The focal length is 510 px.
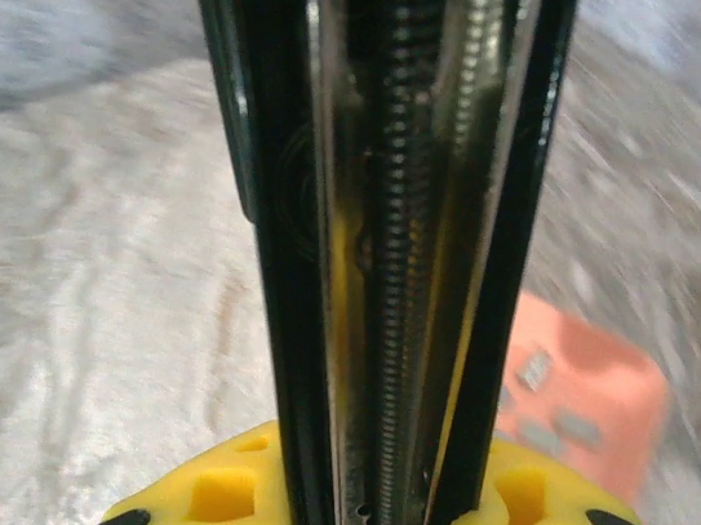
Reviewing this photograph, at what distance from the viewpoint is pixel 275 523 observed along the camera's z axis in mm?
61

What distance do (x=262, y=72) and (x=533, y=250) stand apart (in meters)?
0.380

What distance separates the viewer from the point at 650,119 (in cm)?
48.9

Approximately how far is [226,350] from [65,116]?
13.10 inches

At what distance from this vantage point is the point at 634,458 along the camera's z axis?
268 millimetres

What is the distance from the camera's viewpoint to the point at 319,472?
6.6 centimetres

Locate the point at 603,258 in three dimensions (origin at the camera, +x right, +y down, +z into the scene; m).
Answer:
(0.198, -0.003, 0.389)

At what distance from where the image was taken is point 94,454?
1.018 ft

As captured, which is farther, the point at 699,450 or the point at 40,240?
the point at 40,240

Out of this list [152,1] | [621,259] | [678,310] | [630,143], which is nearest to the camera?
[678,310]

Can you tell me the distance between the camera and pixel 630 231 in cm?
40.4

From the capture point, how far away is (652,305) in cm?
36.3

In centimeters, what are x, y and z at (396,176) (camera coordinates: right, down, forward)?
(0.5, -0.9, 5.0)

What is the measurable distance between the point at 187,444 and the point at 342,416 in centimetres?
28.4

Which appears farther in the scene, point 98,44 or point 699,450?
point 98,44

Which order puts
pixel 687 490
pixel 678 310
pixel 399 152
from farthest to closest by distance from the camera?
1. pixel 678 310
2. pixel 687 490
3. pixel 399 152

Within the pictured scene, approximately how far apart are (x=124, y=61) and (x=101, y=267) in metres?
0.331

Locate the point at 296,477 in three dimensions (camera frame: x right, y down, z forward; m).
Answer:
(-0.007, 0.028, 0.066)

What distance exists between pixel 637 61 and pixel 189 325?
0.545 m

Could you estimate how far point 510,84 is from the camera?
1.85 inches

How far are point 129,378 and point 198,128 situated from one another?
0.262m

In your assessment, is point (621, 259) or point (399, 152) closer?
point (399, 152)

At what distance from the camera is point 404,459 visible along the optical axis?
2.50 inches
